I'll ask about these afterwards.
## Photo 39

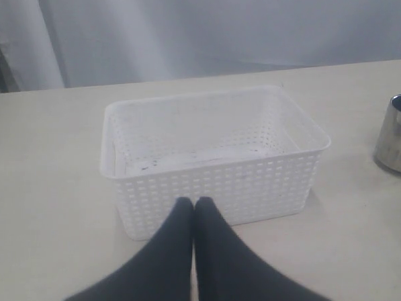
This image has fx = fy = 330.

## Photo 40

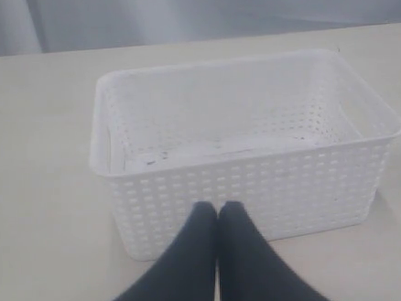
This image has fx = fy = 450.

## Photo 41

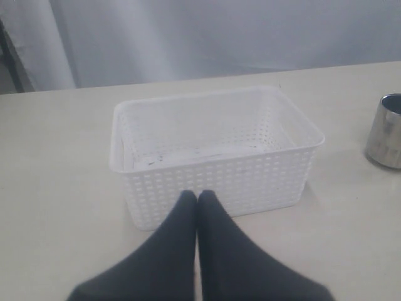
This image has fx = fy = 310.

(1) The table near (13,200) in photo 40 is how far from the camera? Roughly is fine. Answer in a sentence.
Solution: The depth is 42 centimeters.
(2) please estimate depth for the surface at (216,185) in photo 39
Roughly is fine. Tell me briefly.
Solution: Roughly 31 centimeters from the viewpoint.
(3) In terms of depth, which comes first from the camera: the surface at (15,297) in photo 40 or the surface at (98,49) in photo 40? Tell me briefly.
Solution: Going with the surface at (15,297) in photo 40.
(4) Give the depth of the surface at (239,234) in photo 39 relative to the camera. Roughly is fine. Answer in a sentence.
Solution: The surface at (239,234) in photo 39 sits about 33 centimeters away.
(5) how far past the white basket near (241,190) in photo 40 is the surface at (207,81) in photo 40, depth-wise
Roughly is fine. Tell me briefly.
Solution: About 11 centimeters further away.
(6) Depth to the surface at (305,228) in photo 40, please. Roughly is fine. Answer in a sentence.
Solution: That's 35 centimeters.
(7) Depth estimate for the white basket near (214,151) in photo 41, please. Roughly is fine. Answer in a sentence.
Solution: That's 45 centimeters.
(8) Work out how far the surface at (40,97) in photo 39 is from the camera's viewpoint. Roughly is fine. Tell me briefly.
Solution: Close to 64 centimeters.
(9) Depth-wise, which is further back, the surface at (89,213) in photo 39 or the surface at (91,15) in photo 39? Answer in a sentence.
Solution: The surface at (91,15) in photo 39, it's more distant.
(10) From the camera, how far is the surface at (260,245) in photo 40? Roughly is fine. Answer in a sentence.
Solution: Its depth is about 9 centimeters.
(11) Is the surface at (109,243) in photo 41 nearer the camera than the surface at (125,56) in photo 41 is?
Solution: Yes.
